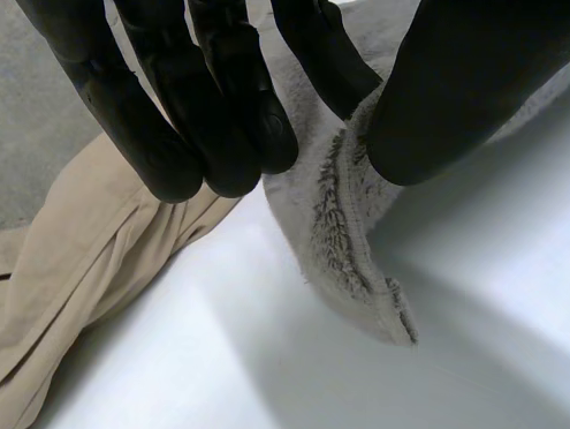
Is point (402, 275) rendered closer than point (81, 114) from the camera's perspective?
Yes

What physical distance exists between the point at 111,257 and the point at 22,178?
1.034 feet

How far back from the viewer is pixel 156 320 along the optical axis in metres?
0.308

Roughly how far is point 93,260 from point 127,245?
23 mm

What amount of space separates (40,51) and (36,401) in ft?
1.276

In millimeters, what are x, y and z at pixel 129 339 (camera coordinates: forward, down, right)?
(308, 85, -106)

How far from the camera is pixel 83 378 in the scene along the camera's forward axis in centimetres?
30.5

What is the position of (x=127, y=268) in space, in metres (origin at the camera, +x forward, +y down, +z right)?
(0.310, 0.037, -0.108)

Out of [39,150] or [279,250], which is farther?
[39,150]

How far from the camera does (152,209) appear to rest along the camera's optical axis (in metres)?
0.311

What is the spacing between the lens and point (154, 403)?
10.50 inches

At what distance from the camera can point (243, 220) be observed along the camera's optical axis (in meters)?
0.328

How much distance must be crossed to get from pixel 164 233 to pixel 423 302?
0.612 ft

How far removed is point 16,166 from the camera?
52.3 cm

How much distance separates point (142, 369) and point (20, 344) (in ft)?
0.241

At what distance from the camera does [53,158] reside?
0.537 meters

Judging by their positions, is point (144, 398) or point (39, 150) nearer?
point (144, 398)

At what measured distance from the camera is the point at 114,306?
320 mm

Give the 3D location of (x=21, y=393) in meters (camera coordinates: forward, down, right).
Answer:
(0.268, 0.106, -0.156)

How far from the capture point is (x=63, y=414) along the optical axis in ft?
0.957

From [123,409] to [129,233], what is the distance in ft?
0.358
